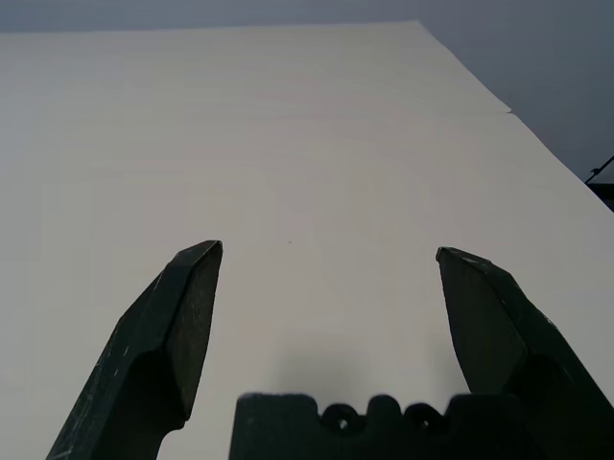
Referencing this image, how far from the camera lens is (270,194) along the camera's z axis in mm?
303

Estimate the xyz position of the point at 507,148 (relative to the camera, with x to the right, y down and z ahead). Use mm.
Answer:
(176, -70, 322)

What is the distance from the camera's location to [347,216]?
0.269m

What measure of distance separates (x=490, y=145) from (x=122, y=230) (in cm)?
31.3

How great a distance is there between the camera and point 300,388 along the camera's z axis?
169mm

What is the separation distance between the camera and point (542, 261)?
0.696 feet

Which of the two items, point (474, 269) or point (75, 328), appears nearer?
point (474, 269)

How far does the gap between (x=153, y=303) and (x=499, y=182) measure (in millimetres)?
273

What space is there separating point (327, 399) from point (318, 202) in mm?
155

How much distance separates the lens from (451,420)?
5.9cm

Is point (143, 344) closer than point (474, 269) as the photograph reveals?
Yes

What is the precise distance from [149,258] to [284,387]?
138 millimetres

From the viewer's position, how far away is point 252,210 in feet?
0.945

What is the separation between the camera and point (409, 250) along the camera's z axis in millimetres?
233

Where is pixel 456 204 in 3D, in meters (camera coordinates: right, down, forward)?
(0.109, -0.018, 0.265)

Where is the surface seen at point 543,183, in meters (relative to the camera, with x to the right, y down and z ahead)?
(0.176, -0.034, 0.273)

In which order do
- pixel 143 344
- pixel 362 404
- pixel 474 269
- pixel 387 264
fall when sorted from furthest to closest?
pixel 387 264
pixel 362 404
pixel 474 269
pixel 143 344

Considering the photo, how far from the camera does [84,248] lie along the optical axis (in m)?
0.272

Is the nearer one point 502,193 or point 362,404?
point 362,404

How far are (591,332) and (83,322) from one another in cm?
26.2

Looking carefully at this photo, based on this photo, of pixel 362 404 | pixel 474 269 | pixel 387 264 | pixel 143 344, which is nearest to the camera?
pixel 143 344

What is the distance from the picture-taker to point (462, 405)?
6.1cm

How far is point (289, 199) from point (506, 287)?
0.215m
